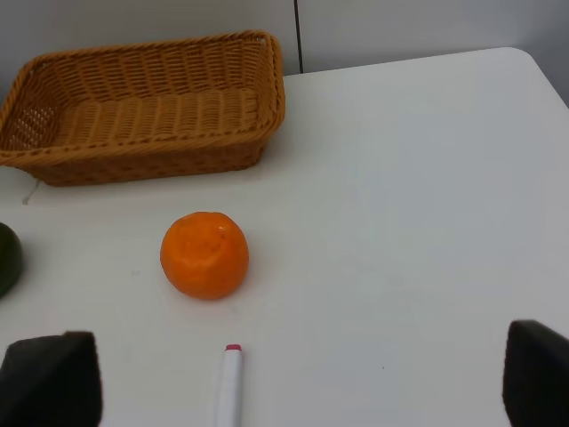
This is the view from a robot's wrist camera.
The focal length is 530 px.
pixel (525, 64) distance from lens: 62.9 cm.
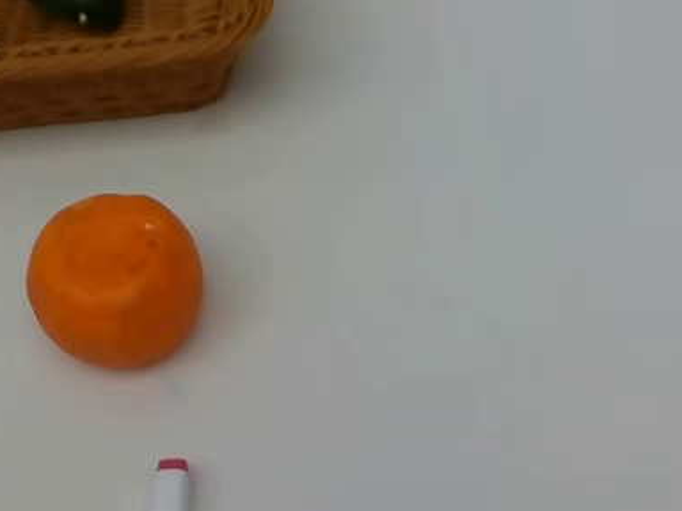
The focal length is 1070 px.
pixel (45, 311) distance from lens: 41.5 cm.
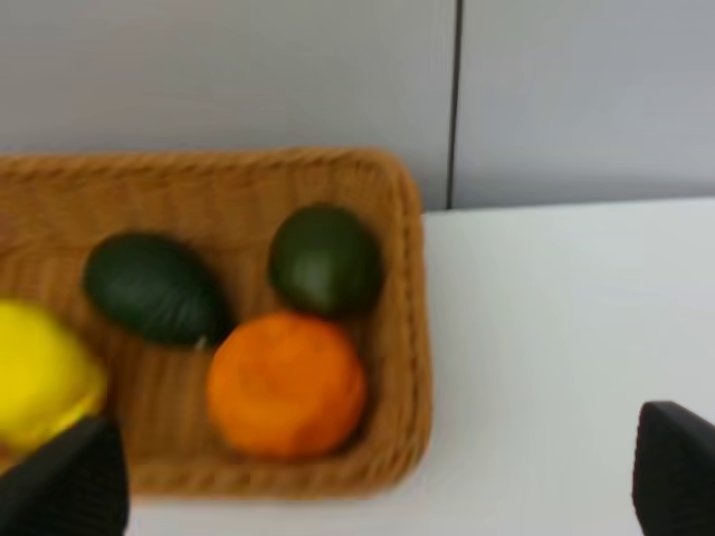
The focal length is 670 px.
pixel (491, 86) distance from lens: 34.7 cm.
